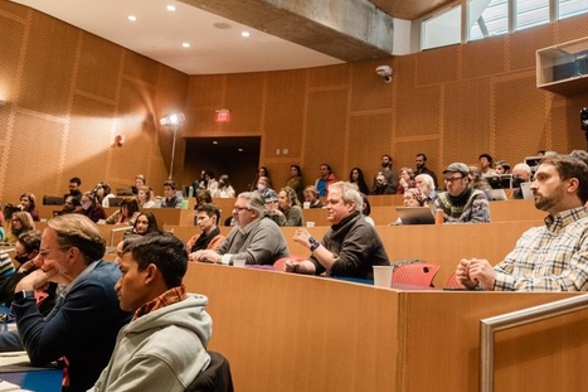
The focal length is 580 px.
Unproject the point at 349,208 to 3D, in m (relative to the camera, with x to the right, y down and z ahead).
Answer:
(0.32, 0.07, 3.24)

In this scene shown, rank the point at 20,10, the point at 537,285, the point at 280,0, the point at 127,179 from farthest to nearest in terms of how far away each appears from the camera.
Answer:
1. the point at 127,179
2. the point at 20,10
3. the point at 280,0
4. the point at 537,285

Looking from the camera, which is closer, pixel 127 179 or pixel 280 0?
pixel 280 0

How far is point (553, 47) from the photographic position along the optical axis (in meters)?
6.94

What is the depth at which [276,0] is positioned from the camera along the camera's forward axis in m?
8.07

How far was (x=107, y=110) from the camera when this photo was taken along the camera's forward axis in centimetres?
1101

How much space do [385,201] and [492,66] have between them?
2.66m

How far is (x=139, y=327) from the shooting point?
185 cm

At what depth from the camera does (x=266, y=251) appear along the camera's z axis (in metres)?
3.87

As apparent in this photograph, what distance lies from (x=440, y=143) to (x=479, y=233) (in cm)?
591

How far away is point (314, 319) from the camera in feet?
7.19

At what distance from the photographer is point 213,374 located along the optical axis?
177 cm

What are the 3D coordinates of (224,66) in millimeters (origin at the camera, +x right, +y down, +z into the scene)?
(-1337, -2608, 11759)

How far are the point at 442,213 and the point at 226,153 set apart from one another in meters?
9.75

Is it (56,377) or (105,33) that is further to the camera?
(105,33)

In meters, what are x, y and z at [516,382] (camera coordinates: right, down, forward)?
(0.64, 0.53, 1.65)

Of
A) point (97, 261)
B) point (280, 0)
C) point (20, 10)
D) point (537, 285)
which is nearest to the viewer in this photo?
point (537, 285)

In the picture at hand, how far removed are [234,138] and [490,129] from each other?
555cm

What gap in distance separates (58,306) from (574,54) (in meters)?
6.63

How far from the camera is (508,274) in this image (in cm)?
228

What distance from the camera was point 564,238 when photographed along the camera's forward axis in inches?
84.2

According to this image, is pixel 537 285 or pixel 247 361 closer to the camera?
pixel 537 285

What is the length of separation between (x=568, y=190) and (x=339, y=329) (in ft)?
3.50
